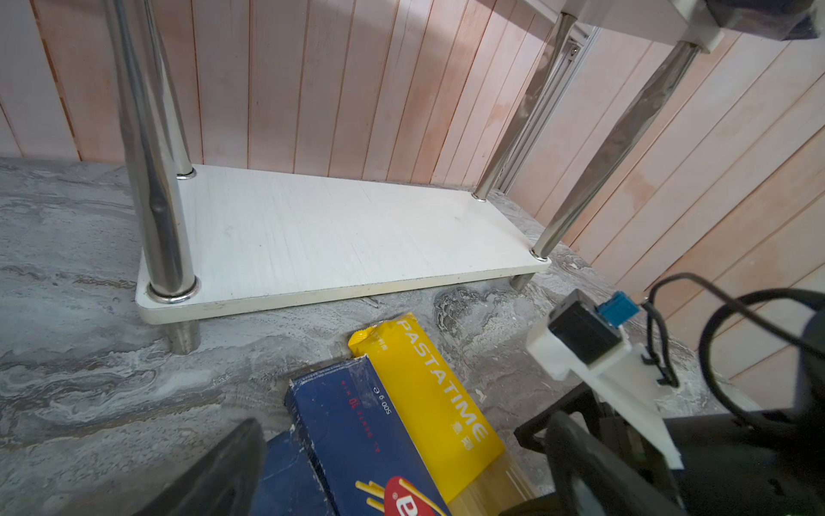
To open up space between the gripper and the outer yellow bag @ column 456, row 441, which way should the gripper move sideways?
A. right
B. left
Answer:
B
Measured directly from the gripper's fingertips, is the wide pasta box @ column 371, row 470 more than 200 millimeters away?
A. No
B. Yes
Answer:
A
